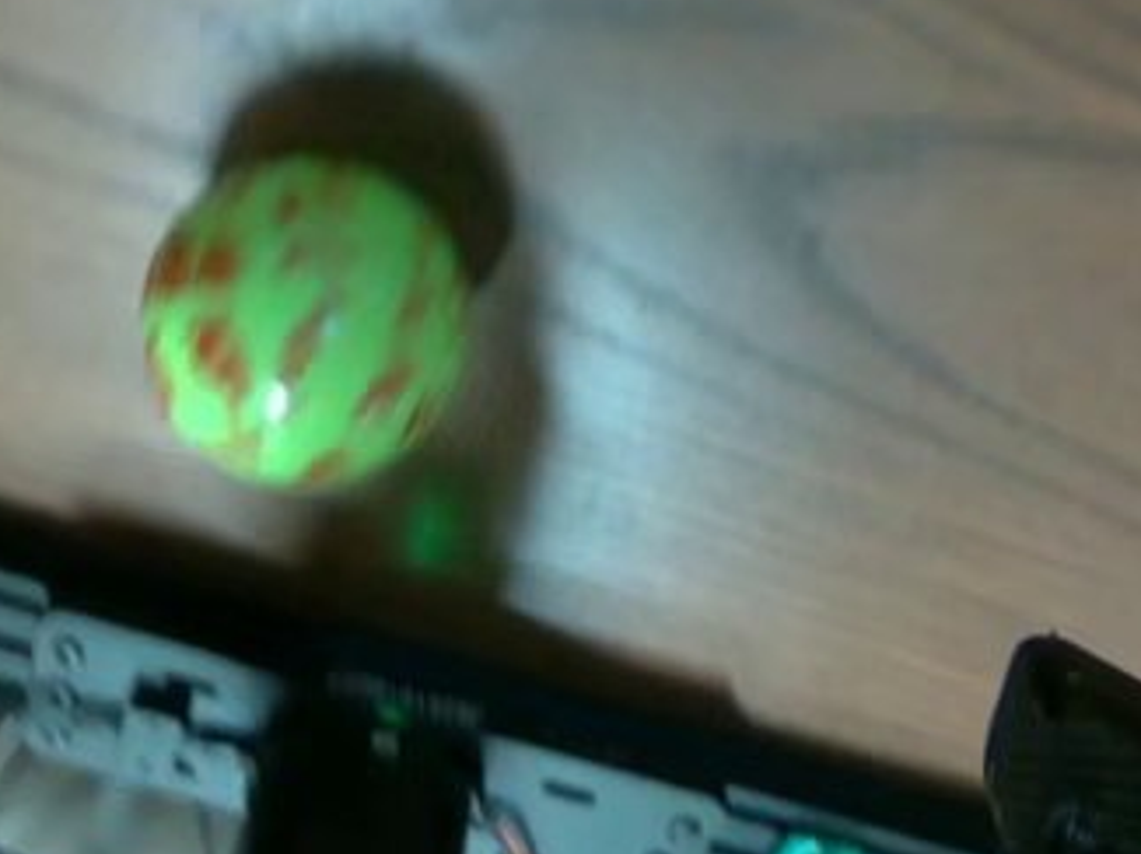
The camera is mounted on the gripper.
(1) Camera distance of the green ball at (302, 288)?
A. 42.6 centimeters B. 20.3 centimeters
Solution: B. 20.3 centimeters
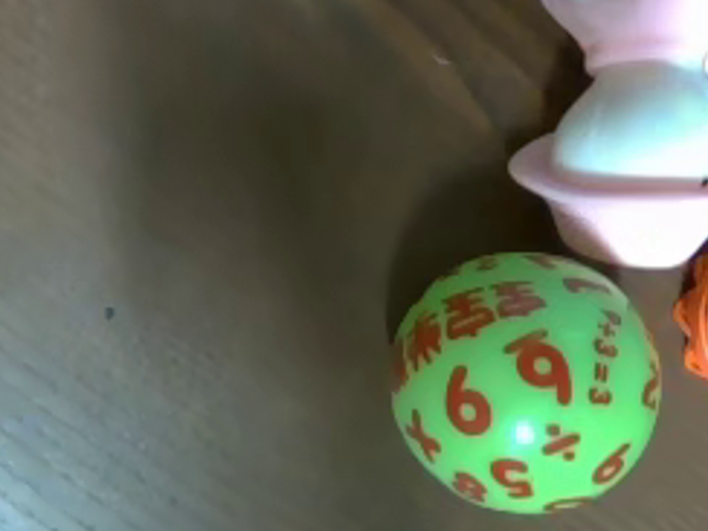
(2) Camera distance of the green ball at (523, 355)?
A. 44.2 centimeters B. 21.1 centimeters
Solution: B. 21.1 centimeters
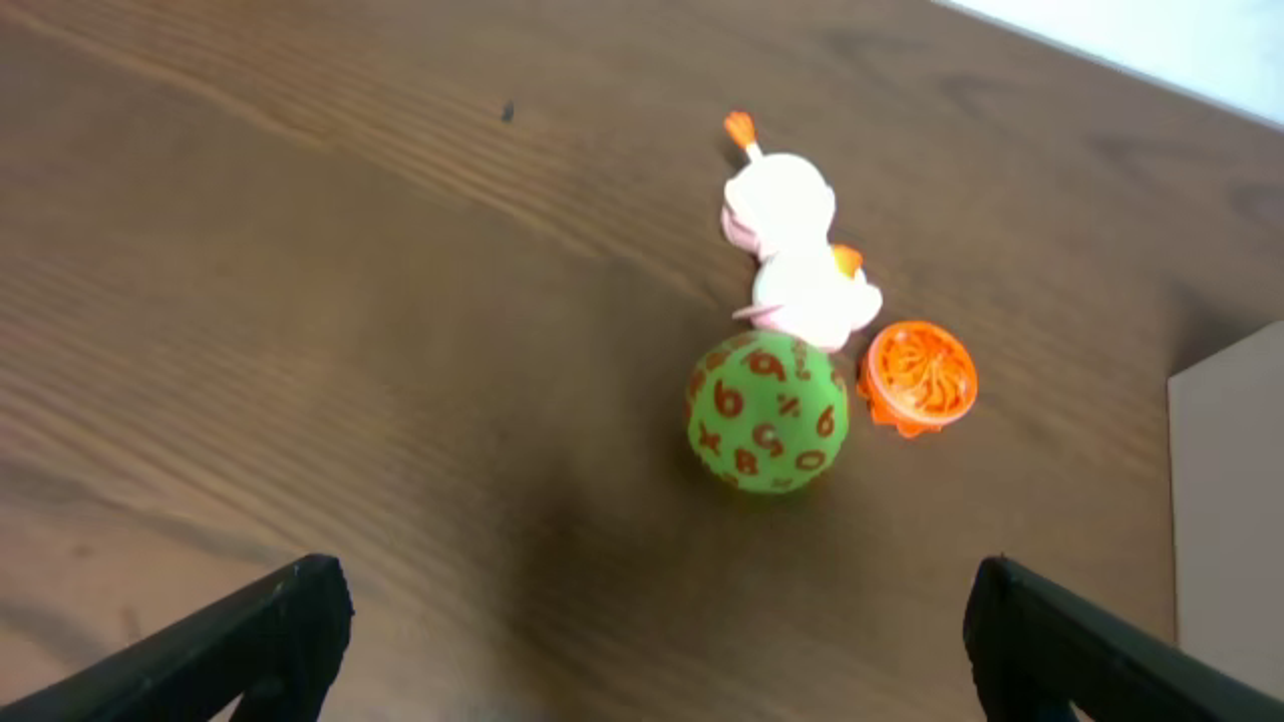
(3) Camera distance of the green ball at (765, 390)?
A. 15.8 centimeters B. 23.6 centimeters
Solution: B. 23.6 centimeters
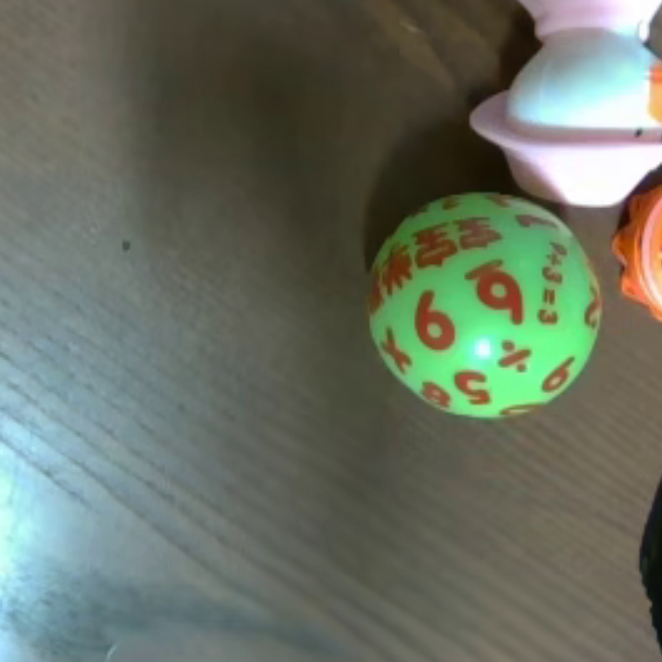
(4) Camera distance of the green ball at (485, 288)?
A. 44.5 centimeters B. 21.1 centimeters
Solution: B. 21.1 centimeters
